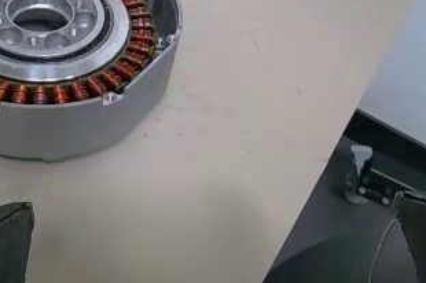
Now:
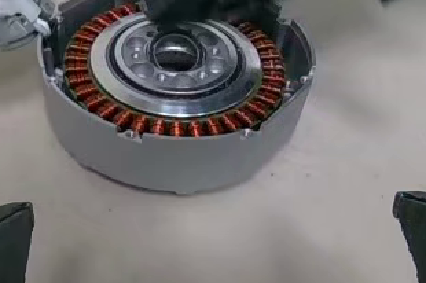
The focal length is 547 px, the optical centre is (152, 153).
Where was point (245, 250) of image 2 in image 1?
[117, 214]
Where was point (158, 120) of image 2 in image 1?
[21, 86]
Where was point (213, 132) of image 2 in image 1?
[78, 97]
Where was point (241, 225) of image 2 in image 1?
[113, 189]
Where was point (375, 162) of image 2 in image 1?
[246, 117]
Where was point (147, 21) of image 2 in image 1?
out of view
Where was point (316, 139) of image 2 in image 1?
[190, 96]
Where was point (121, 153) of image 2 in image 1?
out of view
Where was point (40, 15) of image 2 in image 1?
out of view
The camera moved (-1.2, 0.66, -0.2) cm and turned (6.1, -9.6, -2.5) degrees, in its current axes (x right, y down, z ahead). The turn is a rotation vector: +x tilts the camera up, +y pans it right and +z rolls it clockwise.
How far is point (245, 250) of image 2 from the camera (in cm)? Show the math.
In image 1: (117, 214)
Lens distortion: small
Corrected for the turn = (117, 214) rotated by (-6.1, 9.6, 2.5) degrees = (205, 275)
Parallax in x = 205 - 245 = -40 px
Pixels from centre = 205 - 152 = 53 px
Depth = (focal length * move right - pixels from centre * move ahead) / parallax = (547 * (-1.2) - 53 * (-0.2)) / (-40) = (-656.4 - (-10.6)) / (-40) = -645.8 / (-40) = 16.1 cm
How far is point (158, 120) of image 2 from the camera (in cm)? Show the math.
In image 1: (21, 86)
Lens distortion: small
Corrected for the turn = (21, 86) rotated by (-6.1, 9.6, 2.5) degrees = (117, 142)
Parallax in x = 117 - 158 = -41 px
Pixels from centre = 117 - 152 = -35 px
Depth = (focal length * move right - pixels from centre * move ahead) / parallax = (547 * (-1.2) - (-35) * (-0.2)) / (-41) = (-656.4 - 7) / (-41) = -663.4 / (-41) = 16.2 cm
